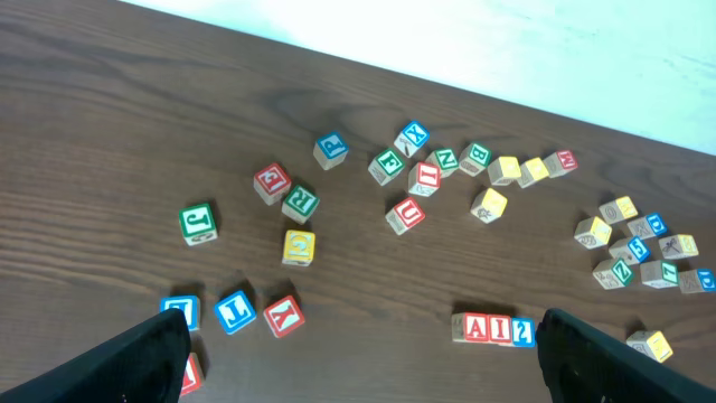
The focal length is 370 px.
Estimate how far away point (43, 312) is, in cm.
32.6
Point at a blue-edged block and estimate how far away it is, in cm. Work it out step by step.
Pixel: (235, 311)
Edges: (219, 321), (250, 304)
Span in pixels = √((250 - 219)² + (321 - 304)²) = 35 px
Actual span ≈ 3.1 cm
Depth = focal length · actual span / span in pixels = 370 · 3.1 / 35 = 32.8 cm
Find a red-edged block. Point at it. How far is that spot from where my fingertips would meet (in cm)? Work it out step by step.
Where the fingertips would meet: pixel (357, 330), depth ≈ 9.5 cm
Red-edged block: pixel (476, 322), depth ≈ 40.2 cm
Ahead = object depth - fingertip depth = 40.2 - 9.5 = 30.7 cm
Right of the fingertips ≈ 12.9 cm
Down from the fingertips ≈ 10.1 cm
Distance = √(ahead² + right² + down²) = √(30.7² + 12.9² + 10.1²) = 34.8 cm
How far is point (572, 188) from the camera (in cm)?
55.2
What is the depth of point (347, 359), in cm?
38.1
